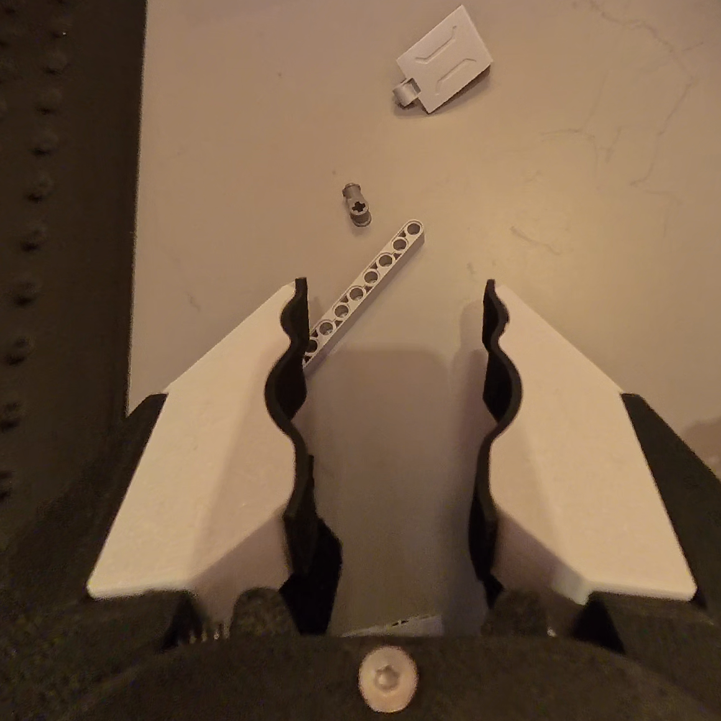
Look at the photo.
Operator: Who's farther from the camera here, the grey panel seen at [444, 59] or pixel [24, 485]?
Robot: The grey panel seen at [444, 59].
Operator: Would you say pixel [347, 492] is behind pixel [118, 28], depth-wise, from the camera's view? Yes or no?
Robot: No.
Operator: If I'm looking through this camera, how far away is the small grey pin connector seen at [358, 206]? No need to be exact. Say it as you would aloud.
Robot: Nineteen centimetres.
